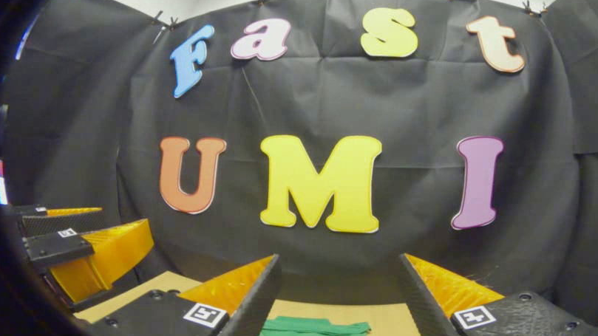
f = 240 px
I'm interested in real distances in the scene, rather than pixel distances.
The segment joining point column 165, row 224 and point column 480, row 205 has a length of 1062 millimetres.
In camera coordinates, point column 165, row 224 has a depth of 771 millimetres.
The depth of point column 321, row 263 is 641 millimetres.
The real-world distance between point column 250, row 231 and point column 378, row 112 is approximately 558 millimetres.
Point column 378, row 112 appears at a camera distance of 648 millimetres.
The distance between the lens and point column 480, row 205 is 530 millimetres.
